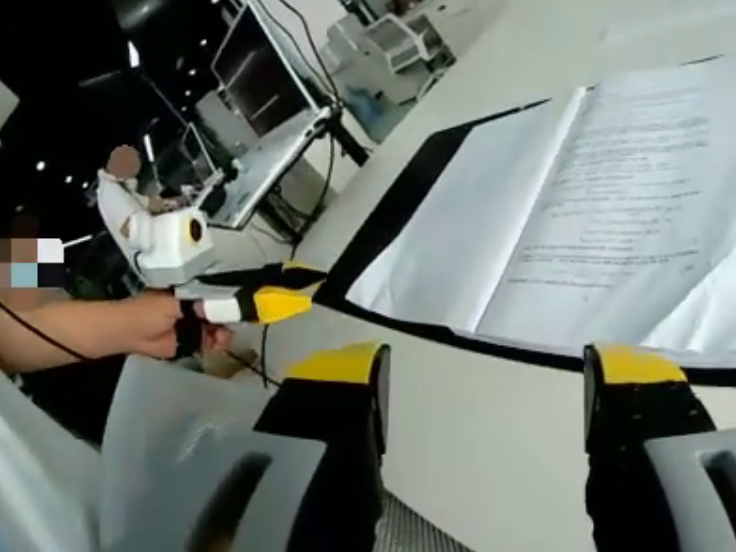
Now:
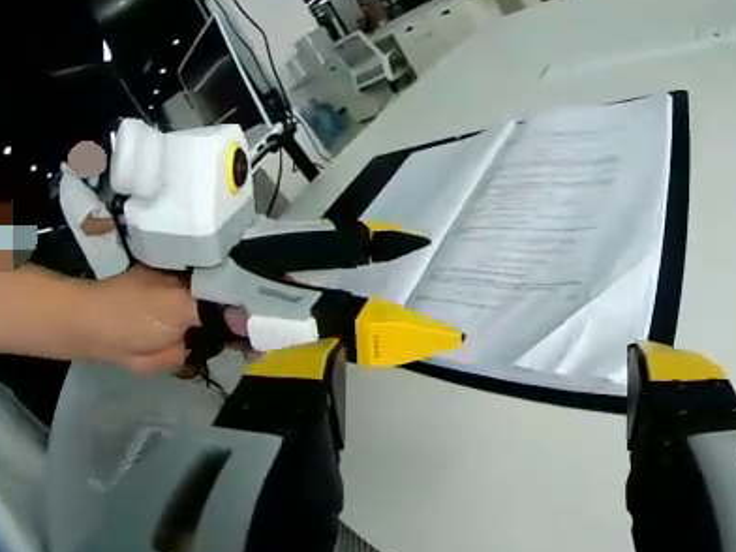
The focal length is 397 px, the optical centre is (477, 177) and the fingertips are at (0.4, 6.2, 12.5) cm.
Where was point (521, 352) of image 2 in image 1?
[645, 330]
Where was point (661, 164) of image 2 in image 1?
out of view
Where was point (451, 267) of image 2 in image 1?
[545, 245]
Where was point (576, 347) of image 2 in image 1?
[705, 321]
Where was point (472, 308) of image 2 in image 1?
[579, 288]
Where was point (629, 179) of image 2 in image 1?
[723, 140]
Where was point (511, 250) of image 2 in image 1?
[611, 222]
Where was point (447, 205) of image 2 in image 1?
[528, 179]
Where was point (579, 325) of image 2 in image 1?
[704, 298]
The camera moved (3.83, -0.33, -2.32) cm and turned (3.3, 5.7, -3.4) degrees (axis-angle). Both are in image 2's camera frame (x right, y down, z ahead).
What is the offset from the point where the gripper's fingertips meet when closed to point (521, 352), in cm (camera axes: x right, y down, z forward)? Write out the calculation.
Match in image 1: (645, 330)
Lens distortion: too large to triangulate
Estimated depth ≈ 20.9 cm
Right of the camera ≈ 2.4 cm
Down from the camera ≈ 9.9 cm
From the fingertips = (right, down, depth) - fingertips = (2.4, 9.9, 20.9) - (0.4, 6.2, 12.5) = (2.0, 3.7, 8.4) cm
Between the fingers? no
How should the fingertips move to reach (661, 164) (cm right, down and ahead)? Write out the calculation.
Match in image 1: out of view, so can't triangulate
Estimated depth ≈ 28.9 cm
Right of the camera ≈ 14.5 cm
Down from the camera ≈ -1.0 cm
From the fingertips = (right, down, depth) - fingertips = (14.5, -1.0, 28.9) - (0.4, 6.2, 12.5) = (14.1, -7.2, 16.4) cm
Between the fingers? no
